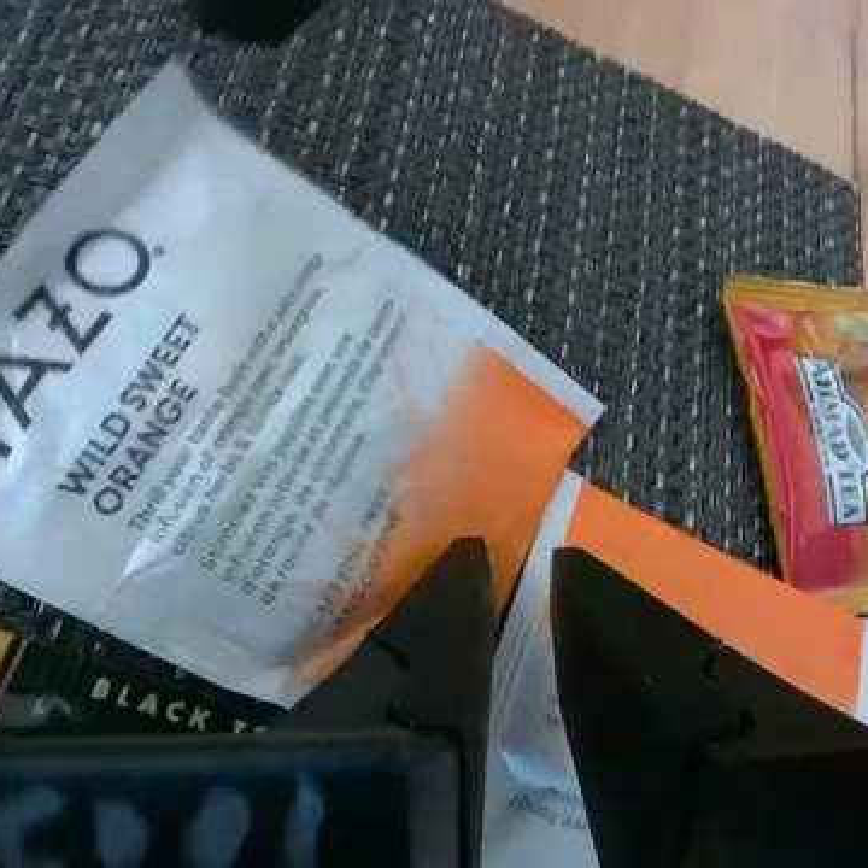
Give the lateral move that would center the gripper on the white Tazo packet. Roughly 4.4 cm to the left for the white Tazo packet.
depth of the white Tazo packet About 10.3 cm from the camera.
